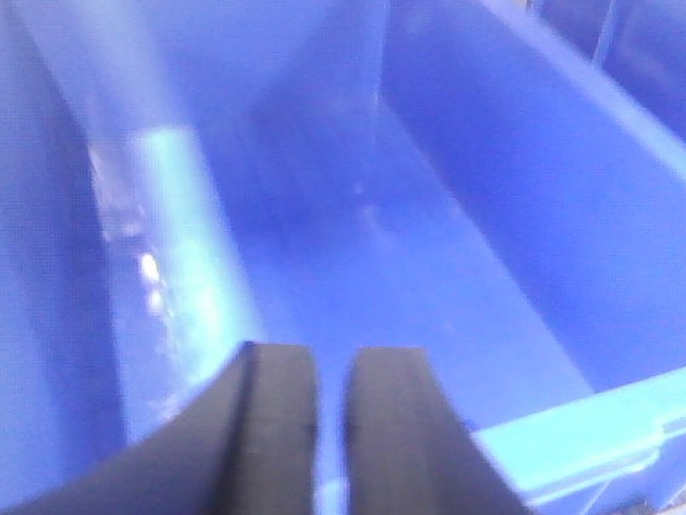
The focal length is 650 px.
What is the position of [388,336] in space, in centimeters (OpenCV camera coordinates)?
(3.1, 5.5, 45.7)

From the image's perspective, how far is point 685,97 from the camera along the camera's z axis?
491mm

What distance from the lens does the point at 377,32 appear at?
2.014 ft

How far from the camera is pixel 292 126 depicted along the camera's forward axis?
0.627 m

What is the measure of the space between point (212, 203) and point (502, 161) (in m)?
0.238

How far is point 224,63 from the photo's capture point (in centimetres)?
58.7

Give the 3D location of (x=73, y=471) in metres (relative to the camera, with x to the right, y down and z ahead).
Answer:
(-0.133, 0.106, 0.324)

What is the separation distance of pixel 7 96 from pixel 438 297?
1.042 ft

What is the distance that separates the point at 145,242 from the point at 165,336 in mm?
99

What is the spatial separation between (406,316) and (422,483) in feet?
1.290

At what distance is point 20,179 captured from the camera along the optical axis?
14.51 inches

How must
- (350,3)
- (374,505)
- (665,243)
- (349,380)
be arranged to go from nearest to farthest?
(374,505)
(349,380)
(665,243)
(350,3)

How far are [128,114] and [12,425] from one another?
0.398m

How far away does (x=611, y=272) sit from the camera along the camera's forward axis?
39.1 cm

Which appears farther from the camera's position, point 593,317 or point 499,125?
point 499,125

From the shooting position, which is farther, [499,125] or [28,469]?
[499,125]

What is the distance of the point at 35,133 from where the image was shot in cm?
44.6

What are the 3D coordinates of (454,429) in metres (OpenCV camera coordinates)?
(0.015, 0.023, 0.091)

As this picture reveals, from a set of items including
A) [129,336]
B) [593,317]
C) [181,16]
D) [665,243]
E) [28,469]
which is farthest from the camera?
[181,16]

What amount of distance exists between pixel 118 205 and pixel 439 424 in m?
0.499

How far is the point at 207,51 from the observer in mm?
575

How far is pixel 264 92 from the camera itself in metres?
0.619

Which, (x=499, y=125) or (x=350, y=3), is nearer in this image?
(x=499, y=125)
